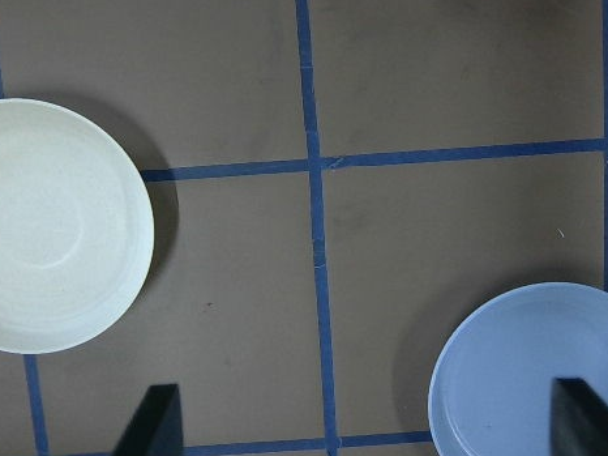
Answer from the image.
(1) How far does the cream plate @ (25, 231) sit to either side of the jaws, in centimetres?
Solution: Left 24.9 cm.
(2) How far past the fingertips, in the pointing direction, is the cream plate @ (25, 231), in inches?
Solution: 12.9 in.
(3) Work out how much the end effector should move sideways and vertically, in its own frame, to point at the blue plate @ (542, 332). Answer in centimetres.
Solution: Right 17.4 cm; down 10.4 cm.
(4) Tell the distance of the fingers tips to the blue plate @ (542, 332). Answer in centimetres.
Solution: 39.1 cm.
